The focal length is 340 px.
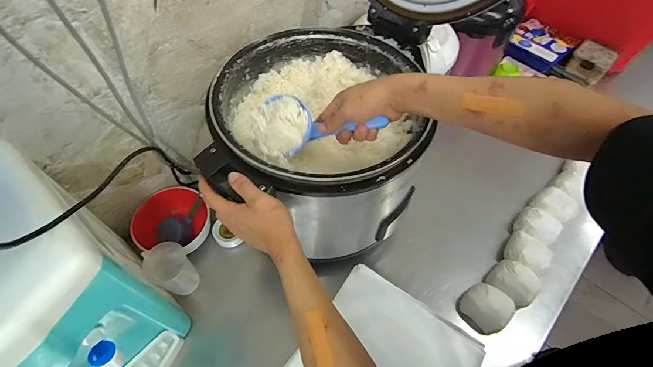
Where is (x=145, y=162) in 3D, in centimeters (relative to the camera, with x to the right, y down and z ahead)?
(-34.5, -4.1, 64.6)

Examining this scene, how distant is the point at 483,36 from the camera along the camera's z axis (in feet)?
2.74

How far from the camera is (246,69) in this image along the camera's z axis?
0.62 metres

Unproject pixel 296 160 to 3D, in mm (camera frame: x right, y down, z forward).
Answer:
(-52, -40, 594)

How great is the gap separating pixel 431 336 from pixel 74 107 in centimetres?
70.3

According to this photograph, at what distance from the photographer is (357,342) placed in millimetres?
410

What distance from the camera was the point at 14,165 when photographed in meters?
0.40

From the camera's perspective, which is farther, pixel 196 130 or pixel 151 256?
pixel 196 130

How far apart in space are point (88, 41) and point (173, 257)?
0.37m

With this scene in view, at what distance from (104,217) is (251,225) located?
0.40 meters

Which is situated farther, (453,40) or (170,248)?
(453,40)

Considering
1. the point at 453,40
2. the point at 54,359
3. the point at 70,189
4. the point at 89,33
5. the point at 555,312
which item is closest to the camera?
the point at 54,359

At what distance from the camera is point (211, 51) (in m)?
0.61

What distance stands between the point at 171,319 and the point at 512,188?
0.77 m

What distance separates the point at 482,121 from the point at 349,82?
12.09 inches

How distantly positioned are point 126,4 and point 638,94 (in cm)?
162.0

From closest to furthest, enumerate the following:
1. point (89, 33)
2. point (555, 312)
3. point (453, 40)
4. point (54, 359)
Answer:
point (54, 359), point (89, 33), point (555, 312), point (453, 40)

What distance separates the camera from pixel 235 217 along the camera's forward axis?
45.3cm

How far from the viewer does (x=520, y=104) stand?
383 millimetres

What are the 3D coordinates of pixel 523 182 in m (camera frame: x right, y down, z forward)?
(0.466, -0.002, 0.803)

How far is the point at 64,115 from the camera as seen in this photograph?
501 mm

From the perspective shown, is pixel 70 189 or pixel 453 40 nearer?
pixel 70 189

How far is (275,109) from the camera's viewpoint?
0.51 metres
